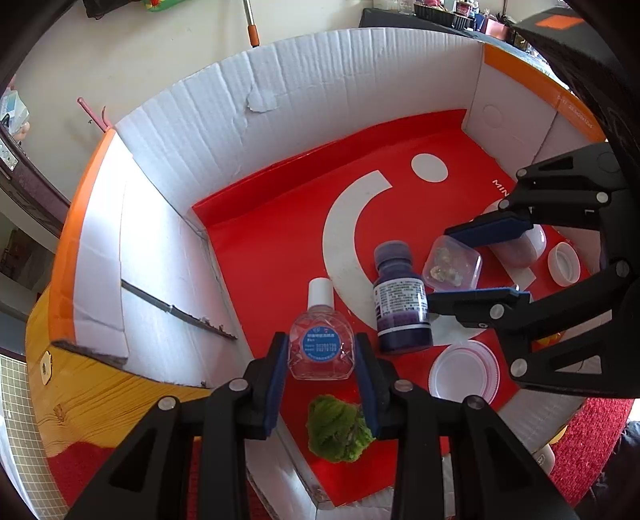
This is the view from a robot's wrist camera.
green crumpled leaf toy pixel: <340, 428>
nearer item, pixel <444, 319> vs pixel <366, 244>: Pixel <444, 319>
white round lid position in the image: <464, 374>
distance from camera to pixel <275, 107>: 133 mm
can see the purple bottle: Yep
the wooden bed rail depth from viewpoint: Not visible
cardboard box (x, y): <304, 92>
